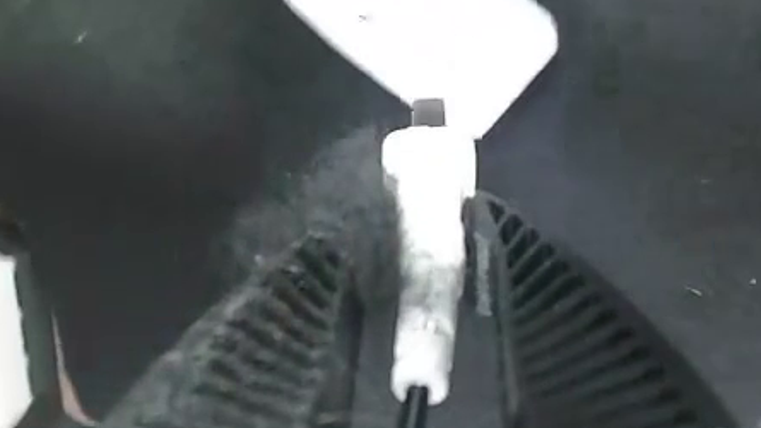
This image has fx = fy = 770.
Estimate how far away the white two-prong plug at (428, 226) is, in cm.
12.0
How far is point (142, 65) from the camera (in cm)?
17.3
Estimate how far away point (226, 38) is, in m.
0.170
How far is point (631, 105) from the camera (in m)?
0.172
